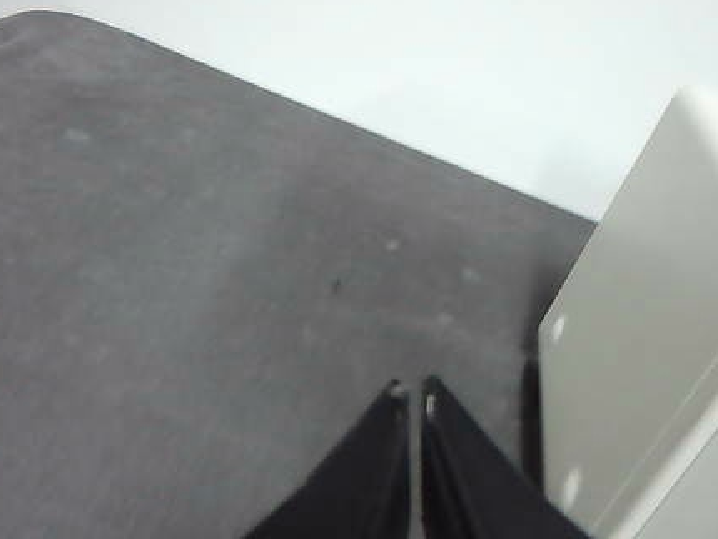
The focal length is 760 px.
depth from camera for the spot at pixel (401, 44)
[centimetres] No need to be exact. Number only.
68

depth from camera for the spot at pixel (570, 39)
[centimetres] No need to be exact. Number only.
65

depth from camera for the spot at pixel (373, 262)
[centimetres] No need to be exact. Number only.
54

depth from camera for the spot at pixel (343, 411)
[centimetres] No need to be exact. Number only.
41

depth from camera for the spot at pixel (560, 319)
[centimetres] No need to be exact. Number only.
45

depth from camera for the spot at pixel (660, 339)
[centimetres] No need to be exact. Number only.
30

